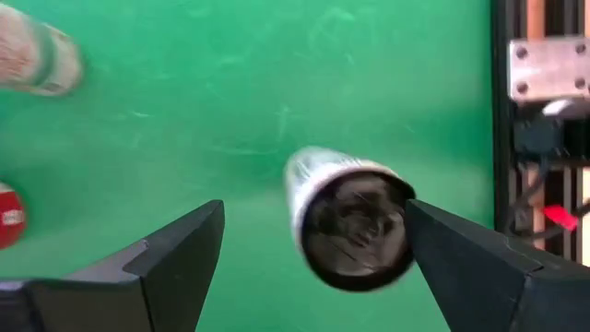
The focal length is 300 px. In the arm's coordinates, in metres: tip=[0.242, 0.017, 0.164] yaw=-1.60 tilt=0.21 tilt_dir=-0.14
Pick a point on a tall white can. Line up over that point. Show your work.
Tall white can: at (350, 226)
Spot straight below the gripper: (301, 160)
Gap right in the image ≈ 0.014 m
Gap up in the image ≈ -0.009 m
Image right, in the arm's axes = (cos(yaw), sin(yaw)) = (cos(-1.60), sin(-1.60)) = (-0.029, -1.000)
Image up, in the arm's axes = (-sin(yaw), cos(yaw)) = (1.000, -0.029)
Move = gap right × image right + gap up × image up = 0.014 × (-0.029, -1.000) + (-0.009) × (1.000, -0.029) = (-0.009, -0.014) m
Target = tip + move = (0.242, 0.017) + (-0.009, -0.014) = (0.233, 0.003) m
Distance to move = √((-0.009)² + (-0.014)²) = 0.017 m
Lined up before the move (within 0.02 m)? 0.017 < 0.02, so yes
